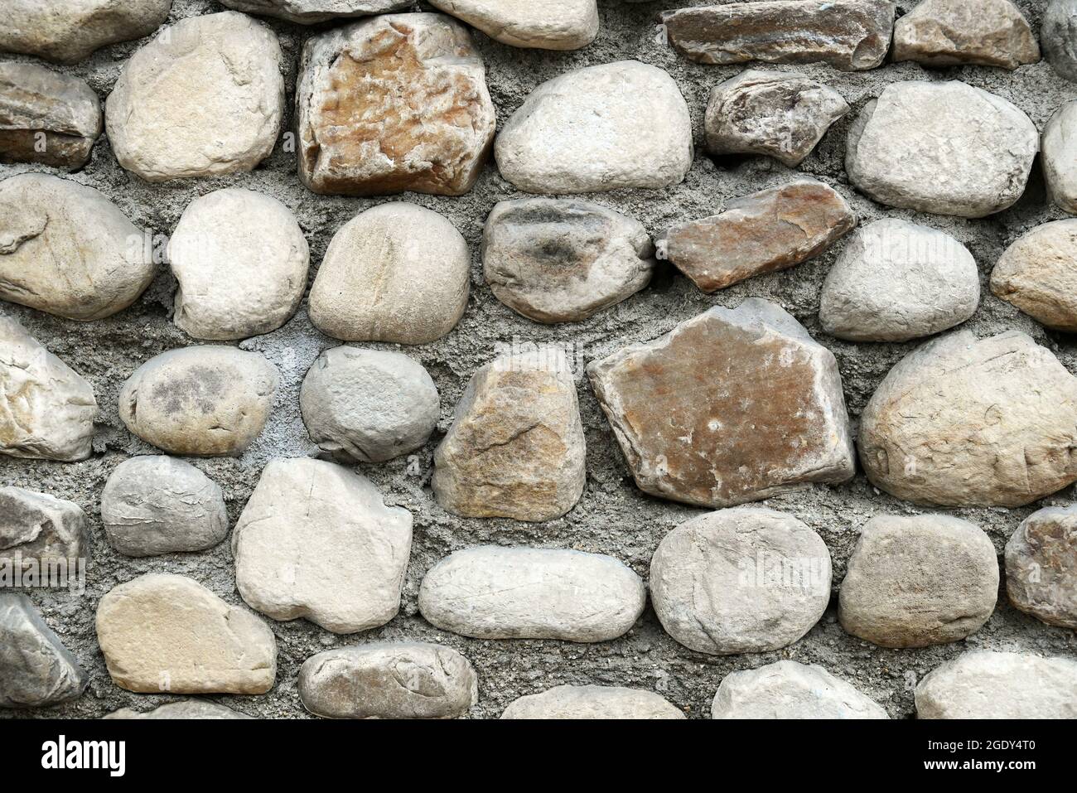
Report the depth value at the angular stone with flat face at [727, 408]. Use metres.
Looks like 1.38 m.
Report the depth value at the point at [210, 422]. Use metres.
Looks like 1.39 m.
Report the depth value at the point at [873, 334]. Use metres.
Looks like 1.39 m.
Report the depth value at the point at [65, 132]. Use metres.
Looks like 1.39 m.
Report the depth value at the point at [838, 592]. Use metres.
Looks like 1.41 m.
